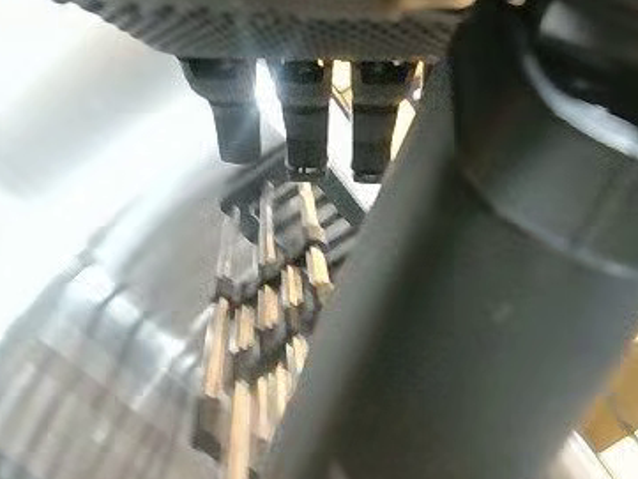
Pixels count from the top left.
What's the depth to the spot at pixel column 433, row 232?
~5.9 cm
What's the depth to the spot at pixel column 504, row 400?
~6.3 cm
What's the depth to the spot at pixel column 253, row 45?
~7.9 cm
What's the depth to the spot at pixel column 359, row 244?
~7.1 cm
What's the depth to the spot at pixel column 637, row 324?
~6.2 cm
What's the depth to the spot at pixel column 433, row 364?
~6.4 cm
